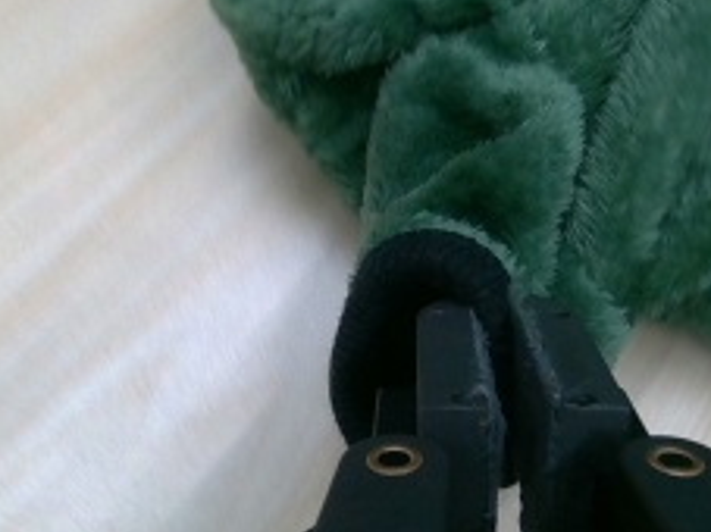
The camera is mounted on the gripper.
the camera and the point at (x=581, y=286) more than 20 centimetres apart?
No
